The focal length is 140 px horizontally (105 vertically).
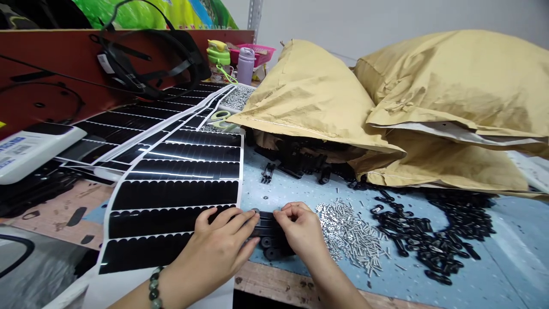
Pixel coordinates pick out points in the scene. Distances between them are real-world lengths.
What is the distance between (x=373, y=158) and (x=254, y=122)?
32.6cm

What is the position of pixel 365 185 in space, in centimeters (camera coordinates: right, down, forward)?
(28.4, 12.2, 40.5)

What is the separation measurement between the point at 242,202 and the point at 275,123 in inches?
9.41

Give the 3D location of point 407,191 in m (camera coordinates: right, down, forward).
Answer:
(0.438, 0.157, 0.433)

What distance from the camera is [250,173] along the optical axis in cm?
34.8

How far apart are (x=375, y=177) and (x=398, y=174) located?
0.098 meters

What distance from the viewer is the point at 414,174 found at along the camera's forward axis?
41.2cm

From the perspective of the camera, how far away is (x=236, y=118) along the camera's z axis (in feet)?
0.934

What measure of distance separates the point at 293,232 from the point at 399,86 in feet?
1.592

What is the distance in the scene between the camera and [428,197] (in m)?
0.451

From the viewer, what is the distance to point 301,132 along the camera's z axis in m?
0.264

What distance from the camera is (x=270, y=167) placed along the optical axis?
0.365 m

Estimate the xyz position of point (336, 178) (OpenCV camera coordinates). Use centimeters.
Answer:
(19.7, 9.4, 40.3)

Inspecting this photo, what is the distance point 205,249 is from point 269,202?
15.6 cm

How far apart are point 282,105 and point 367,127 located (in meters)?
0.220

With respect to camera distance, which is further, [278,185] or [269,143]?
[269,143]

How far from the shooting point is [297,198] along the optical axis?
1.086ft

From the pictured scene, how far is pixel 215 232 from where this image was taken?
19.2 cm

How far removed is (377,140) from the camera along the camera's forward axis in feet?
1.002
